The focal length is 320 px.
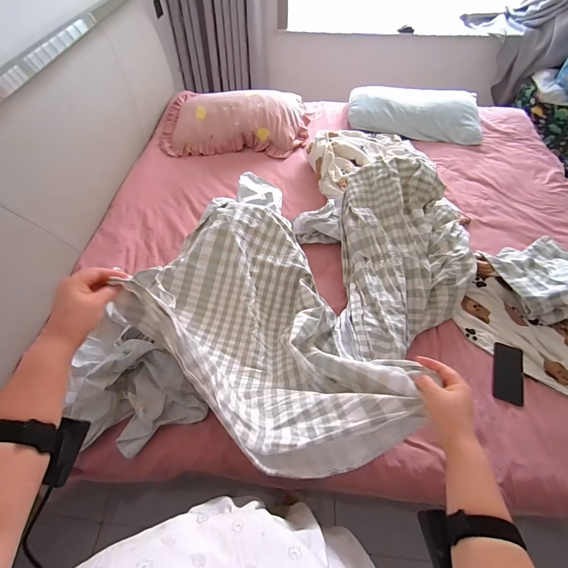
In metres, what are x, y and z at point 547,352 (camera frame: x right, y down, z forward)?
(0.760, 0.193, 0.976)

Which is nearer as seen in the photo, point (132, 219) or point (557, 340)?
point (557, 340)

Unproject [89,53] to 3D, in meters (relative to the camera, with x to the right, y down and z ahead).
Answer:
(-0.758, -0.900, 1.161)

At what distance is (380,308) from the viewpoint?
0.904m

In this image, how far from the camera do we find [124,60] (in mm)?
1314

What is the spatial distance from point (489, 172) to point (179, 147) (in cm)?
144.7

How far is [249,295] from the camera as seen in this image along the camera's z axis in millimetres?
896

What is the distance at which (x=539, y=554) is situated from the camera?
3.945ft

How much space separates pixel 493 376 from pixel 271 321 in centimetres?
64.4

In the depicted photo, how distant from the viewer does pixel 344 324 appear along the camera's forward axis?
35.60 inches

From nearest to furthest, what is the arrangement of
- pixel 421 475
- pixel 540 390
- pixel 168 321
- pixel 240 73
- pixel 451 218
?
pixel 168 321 → pixel 421 475 → pixel 540 390 → pixel 451 218 → pixel 240 73

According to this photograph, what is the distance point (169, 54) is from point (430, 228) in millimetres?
2284

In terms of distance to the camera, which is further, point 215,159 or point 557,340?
point 215,159

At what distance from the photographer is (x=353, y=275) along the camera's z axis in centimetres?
104.5

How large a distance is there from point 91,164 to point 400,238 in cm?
116.8

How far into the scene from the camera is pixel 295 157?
1.523 metres

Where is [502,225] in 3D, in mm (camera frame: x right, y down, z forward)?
(865, -238, 1300)

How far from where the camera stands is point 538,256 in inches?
48.07

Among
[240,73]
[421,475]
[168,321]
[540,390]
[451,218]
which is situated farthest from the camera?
[240,73]

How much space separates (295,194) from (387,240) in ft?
1.688

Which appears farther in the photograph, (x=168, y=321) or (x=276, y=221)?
(x=276, y=221)

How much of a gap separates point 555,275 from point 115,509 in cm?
168.5

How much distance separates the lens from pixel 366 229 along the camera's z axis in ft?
3.444
